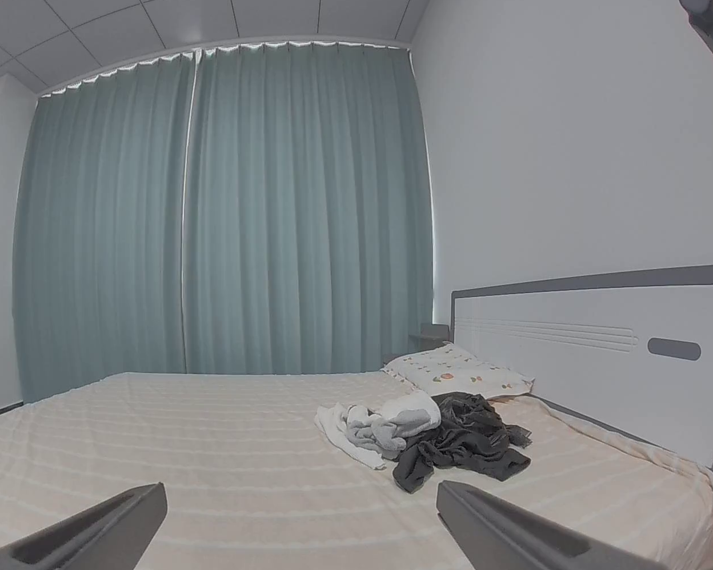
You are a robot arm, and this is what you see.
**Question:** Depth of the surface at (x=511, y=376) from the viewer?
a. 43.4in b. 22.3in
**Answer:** a

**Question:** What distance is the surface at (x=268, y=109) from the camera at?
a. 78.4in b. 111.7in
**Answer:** a

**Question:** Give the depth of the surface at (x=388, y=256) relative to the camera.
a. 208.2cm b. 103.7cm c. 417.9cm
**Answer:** a

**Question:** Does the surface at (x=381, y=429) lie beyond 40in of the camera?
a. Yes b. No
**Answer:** b

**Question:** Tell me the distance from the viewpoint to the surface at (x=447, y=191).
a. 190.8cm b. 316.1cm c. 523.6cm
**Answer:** a

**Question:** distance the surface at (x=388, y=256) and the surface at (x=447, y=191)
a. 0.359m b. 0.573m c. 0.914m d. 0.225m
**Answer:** b

